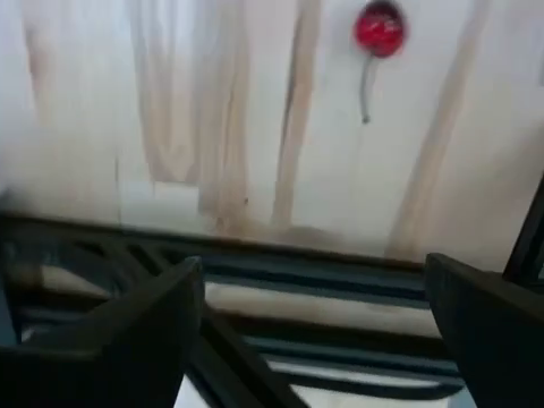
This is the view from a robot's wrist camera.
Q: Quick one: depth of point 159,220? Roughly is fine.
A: I'd say 22 cm.
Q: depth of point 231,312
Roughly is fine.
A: Approximately 24 cm.
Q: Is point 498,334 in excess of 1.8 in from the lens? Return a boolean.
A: True
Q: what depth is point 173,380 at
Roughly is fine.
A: Estimated at 8 cm.
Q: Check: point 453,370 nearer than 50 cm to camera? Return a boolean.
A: True
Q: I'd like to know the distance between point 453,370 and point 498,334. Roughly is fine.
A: They're about 19 cm apart.
